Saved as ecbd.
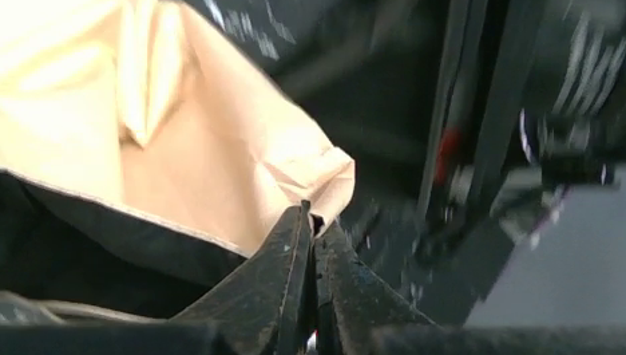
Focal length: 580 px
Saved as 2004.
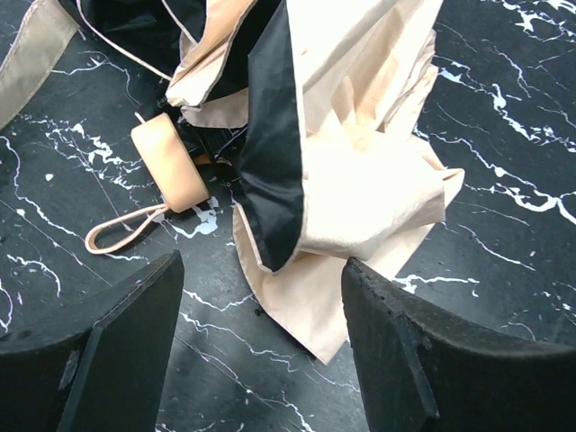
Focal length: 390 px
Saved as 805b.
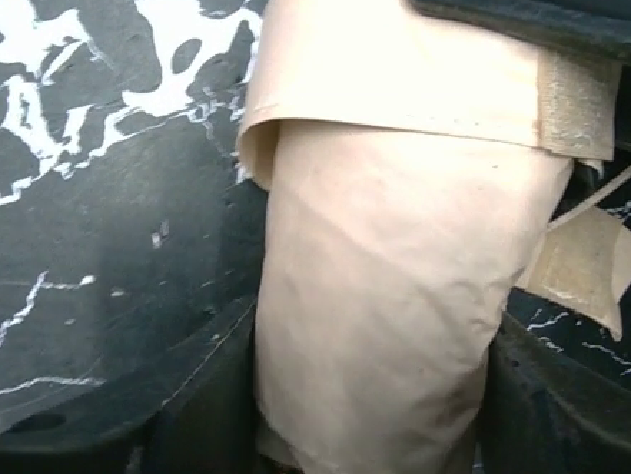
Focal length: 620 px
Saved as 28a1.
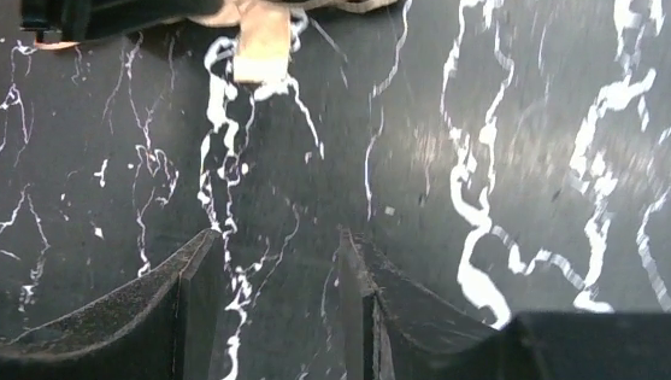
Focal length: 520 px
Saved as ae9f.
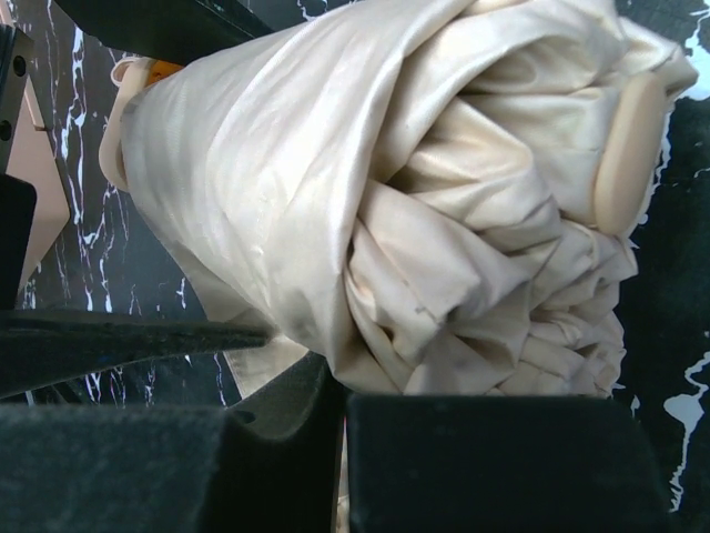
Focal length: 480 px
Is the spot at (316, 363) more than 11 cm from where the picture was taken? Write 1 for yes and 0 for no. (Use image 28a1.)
1
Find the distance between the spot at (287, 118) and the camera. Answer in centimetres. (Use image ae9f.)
8 cm
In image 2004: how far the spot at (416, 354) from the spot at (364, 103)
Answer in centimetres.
12 cm
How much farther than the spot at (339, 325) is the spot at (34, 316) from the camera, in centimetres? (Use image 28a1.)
5 cm
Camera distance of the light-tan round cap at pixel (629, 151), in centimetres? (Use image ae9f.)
8 cm
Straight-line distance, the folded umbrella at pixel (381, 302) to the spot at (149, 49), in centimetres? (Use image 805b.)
8 cm
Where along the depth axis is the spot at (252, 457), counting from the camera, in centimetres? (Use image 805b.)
14 cm
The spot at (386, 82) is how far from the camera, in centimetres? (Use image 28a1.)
26 cm
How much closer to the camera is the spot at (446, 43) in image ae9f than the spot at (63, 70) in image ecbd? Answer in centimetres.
13 cm
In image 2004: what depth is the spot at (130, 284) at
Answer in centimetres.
11 cm
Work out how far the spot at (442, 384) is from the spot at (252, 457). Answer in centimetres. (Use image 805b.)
5 cm
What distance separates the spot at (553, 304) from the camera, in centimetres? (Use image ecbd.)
54 cm
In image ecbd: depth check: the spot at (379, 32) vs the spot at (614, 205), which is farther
the spot at (614, 205)
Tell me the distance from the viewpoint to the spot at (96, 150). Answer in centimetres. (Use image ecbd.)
20 cm
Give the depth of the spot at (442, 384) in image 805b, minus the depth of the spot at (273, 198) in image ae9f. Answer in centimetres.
3 cm
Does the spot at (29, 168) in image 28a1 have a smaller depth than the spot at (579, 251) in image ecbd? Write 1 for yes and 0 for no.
1
